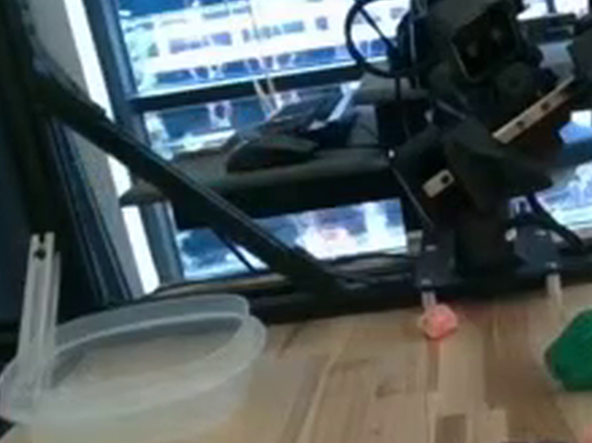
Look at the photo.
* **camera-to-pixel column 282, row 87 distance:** 142.1 inches
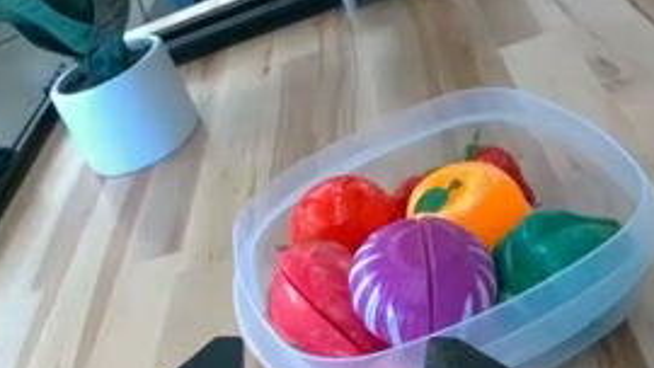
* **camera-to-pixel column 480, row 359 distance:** 3.9 inches
